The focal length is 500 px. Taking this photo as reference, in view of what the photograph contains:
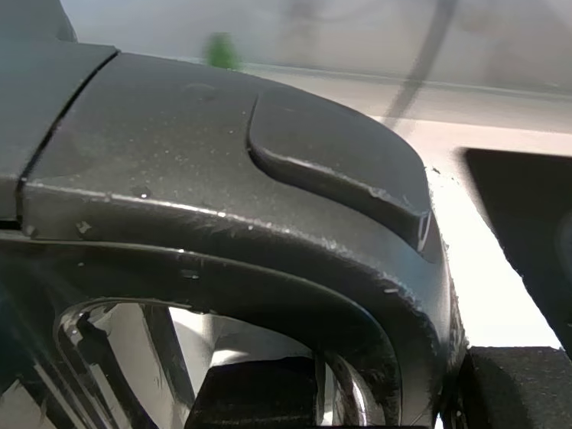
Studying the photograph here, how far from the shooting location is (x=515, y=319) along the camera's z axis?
7.8 cm

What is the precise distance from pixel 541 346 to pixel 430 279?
2.0 cm

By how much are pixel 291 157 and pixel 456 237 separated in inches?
1.66

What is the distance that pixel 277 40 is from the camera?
1.773ft

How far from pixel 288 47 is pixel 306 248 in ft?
1.691

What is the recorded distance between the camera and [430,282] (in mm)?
75

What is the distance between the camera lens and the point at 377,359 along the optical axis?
77 mm

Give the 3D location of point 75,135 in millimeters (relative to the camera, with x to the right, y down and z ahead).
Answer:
(-27, -10, 67)

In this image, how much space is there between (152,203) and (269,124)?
2.1 cm

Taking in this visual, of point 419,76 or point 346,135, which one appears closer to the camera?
point 346,135

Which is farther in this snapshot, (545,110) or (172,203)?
(545,110)

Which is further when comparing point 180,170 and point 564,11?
point 564,11

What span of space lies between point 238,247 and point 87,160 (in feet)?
0.072

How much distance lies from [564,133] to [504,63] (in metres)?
0.130

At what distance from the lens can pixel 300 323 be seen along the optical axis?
0.074 metres

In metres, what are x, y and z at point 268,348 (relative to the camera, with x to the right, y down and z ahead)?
(-0.003, 0.023, 0.087)

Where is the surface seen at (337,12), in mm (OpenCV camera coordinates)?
(56, -214, 519)

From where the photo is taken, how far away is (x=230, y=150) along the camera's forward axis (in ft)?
0.229

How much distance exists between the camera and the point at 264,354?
8.7cm

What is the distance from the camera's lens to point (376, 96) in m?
0.576

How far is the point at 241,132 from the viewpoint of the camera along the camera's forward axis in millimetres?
72
